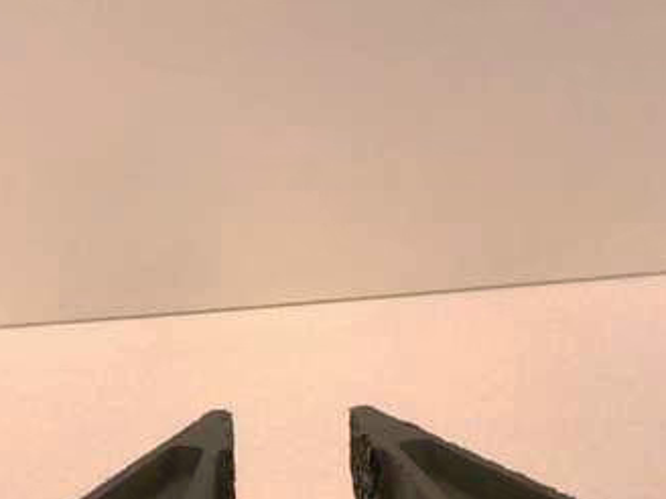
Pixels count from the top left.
Depth estimate for point column 275, row 323, please. (in metres) 0.618 m
Is point column 388, row 228 set back farther from the camera than point column 116, row 96? Yep
How far from the camera would you say point column 256, row 250 is? (in metres) 0.605 m
Could you estimate how far point column 502, row 376 is from the camera? (in metres) 0.589 m
In this photo, does point column 262, row 289 lie less than 1.1 m from the point the shot was taken from? Yep
Give the depth of point column 212, row 268 relative to the camera. (in metres) 0.608 m
